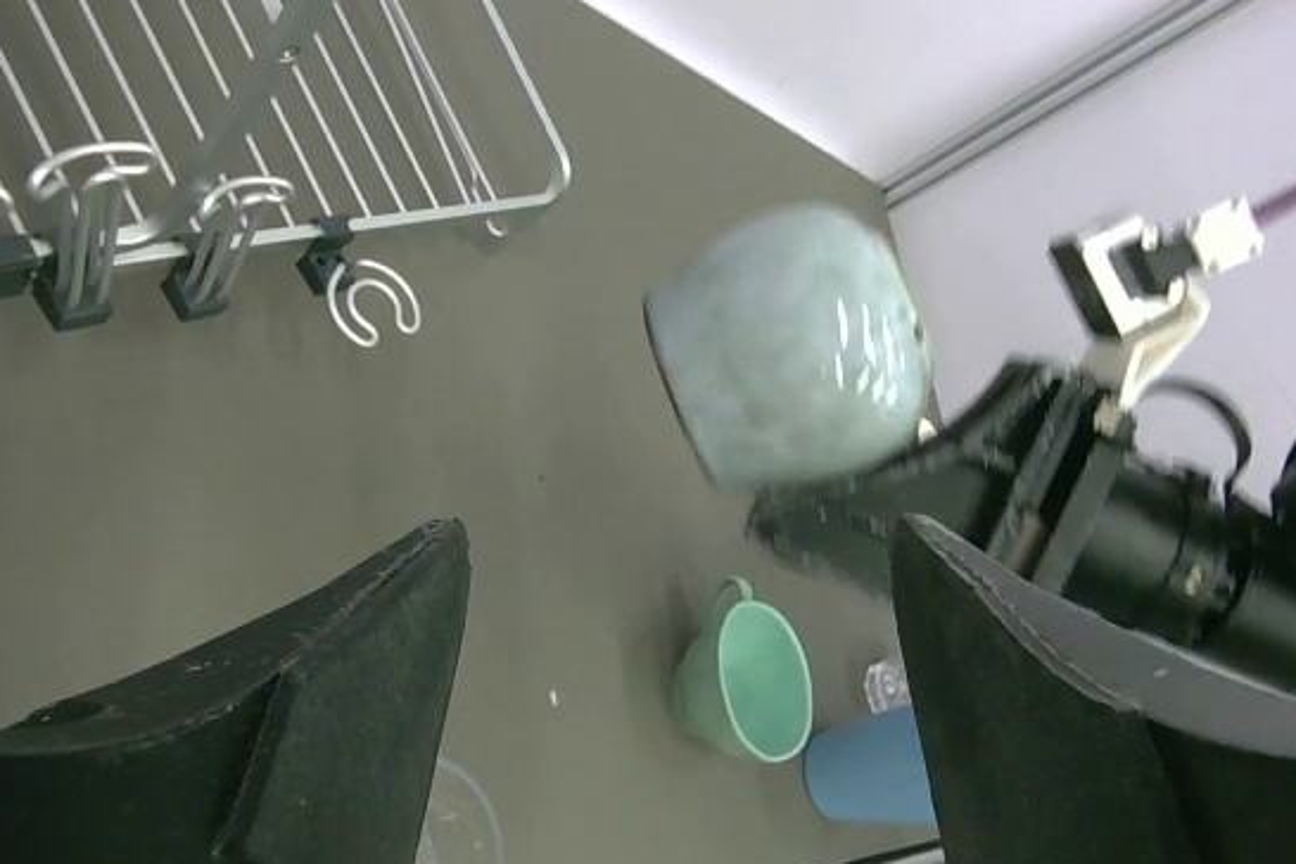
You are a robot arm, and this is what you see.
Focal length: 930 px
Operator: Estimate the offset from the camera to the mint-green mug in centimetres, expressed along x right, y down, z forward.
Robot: [4.9, 16.1, 60.7]
